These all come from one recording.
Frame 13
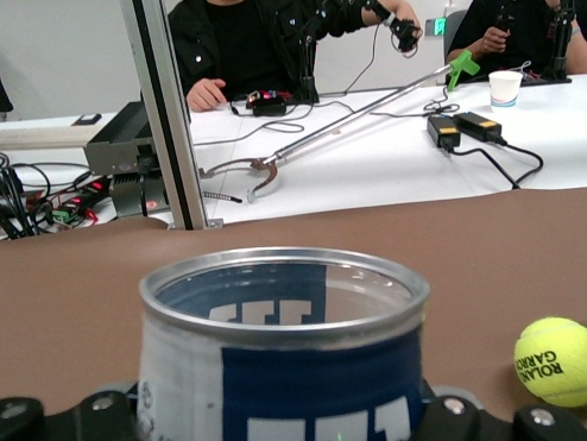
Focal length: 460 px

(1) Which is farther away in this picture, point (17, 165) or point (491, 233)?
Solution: Farther: point (17, 165)
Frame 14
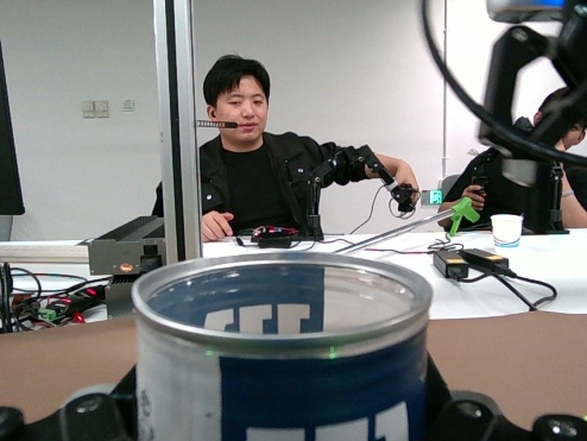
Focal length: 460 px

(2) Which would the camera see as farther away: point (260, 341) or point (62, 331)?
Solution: The more distant is point (62, 331).
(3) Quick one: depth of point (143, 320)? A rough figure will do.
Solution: Depth: 0.10 m.
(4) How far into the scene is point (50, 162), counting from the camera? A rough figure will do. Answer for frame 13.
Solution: The camera is 1.00 m from point (50, 162).
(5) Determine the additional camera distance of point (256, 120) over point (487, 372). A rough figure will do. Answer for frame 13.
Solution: I'd say 0.73 m.
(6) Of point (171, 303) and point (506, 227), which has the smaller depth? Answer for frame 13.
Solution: Point (171, 303) is in front.
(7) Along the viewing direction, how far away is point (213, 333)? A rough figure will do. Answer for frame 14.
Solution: 0.09 m or so.
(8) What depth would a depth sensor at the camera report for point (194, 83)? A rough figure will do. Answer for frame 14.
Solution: The camera is 0.57 m from point (194, 83).
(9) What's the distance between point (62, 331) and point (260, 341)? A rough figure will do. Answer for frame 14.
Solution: I'd say 0.64 m.
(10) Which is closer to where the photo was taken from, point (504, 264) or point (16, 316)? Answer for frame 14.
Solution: That's point (16, 316).
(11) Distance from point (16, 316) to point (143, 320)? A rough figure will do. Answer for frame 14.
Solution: Estimated: 0.71 m.
